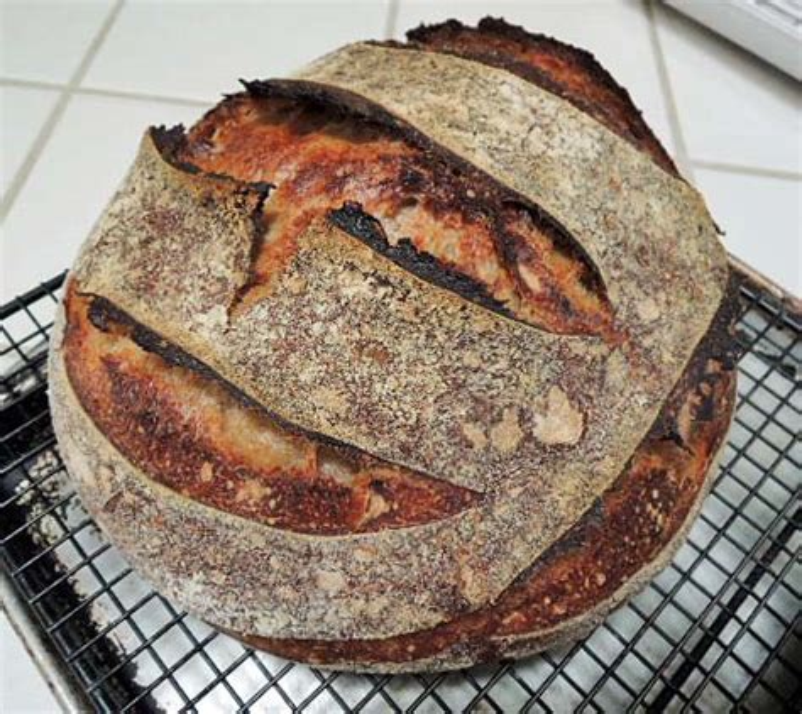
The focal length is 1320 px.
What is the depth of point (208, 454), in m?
0.438
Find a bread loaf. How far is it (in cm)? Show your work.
Position in the image: (401, 356)
Edges: (71, 472), (716, 239)
Size in pixels = √((716 - 71)² + (472 - 239)²) = 686 px
Real size ≈ 23.0 cm
Distance from the camera = focal length × real size / size in pixels = 1320 × 23.0 / 686 = 44.3 cm
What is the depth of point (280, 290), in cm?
43.5
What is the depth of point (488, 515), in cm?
42.8
